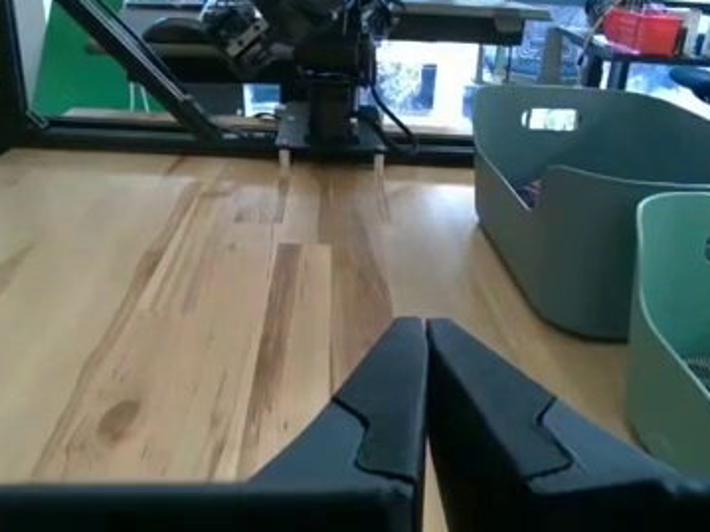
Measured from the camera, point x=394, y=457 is 62 millimeters away.
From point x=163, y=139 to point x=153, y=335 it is 377 millimeters.
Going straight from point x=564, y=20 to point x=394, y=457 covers 3085 millimeters.
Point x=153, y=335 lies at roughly 406 millimeters from the camera.
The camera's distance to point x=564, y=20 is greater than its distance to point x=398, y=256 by 2255 millimeters.
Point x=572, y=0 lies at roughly 2810 millimeters from the camera.
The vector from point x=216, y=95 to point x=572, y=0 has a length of 2342 millimeters.
